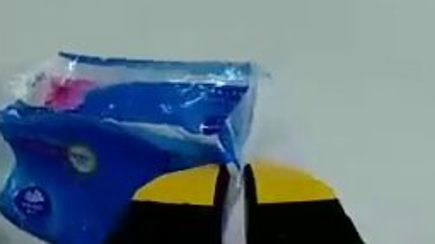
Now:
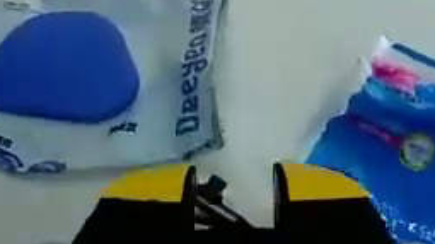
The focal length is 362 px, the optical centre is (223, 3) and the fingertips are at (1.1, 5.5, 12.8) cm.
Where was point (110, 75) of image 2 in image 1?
out of view
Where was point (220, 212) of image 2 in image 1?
out of view
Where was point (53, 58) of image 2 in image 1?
out of view
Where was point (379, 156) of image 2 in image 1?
[50, 162]
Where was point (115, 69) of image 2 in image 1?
out of view
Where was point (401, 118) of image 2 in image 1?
[53, 130]
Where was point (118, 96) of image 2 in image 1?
out of view
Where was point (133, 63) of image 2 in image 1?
out of view
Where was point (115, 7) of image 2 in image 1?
out of view
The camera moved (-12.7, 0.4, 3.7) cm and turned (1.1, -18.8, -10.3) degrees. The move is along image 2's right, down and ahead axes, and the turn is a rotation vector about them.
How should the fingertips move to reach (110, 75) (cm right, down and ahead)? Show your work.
In image 1: out of view, so can't triangulate
Depth by eye ≈ 18.7 cm
Right of the camera ≈ -6.1 cm
Down from the camera ≈ 3.9 cm
From the fingertips = (right, down, depth) - fingertips = (-6.1, 3.9, 18.7) - (1.1, 5.5, 12.8) = (-7.2, -1.6, 5.9) cm
Is that point where the fingertips would close? no
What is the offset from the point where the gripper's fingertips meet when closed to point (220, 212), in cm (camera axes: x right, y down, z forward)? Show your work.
In image 1: out of view, so can't triangulate
Depth by eye ≈ 13.3 cm
Right of the camera ≈ -0.1 cm
Down from the camera ≈ 8.7 cm
From the fingertips = (right, down, depth) - fingertips = (-0.1, 8.7, 13.3) - (1.1, 5.5, 12.8) = (-1.2, 3.2, 0.5) cm
Is that point where the fingertips would close? no
